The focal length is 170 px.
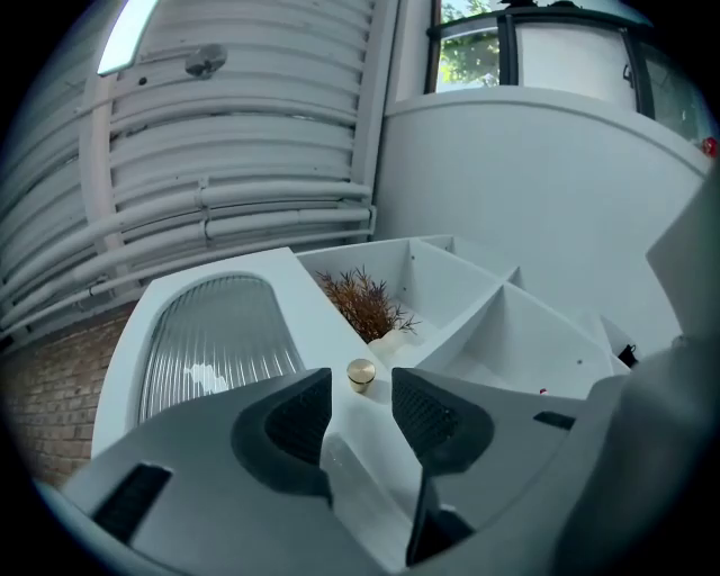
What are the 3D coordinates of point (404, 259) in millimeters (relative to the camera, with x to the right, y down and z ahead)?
(147, -84, 583)

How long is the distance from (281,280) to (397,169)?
1.217 meters

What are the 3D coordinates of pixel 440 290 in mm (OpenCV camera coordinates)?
(242, 23, 502)

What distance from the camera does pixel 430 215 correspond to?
3.119 feet

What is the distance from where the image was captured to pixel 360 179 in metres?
1.243

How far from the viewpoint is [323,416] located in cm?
8.0

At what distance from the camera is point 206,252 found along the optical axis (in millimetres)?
698

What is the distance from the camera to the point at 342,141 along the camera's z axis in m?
1.135

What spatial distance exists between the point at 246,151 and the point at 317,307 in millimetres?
1284

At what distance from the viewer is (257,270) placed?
0.251 metres

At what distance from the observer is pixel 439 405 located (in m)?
0.053

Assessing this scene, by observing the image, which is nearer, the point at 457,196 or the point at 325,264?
the point at 325,264

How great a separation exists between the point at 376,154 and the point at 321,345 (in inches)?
57.01

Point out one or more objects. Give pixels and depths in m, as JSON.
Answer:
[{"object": "small round brass knob", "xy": [361, 374], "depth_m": 0.115}]

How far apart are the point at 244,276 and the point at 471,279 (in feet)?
1.673

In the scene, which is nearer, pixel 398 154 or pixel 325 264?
pixel 325 264

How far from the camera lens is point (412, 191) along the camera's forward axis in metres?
1.018

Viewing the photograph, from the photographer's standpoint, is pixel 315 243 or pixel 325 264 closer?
pixel 325 264
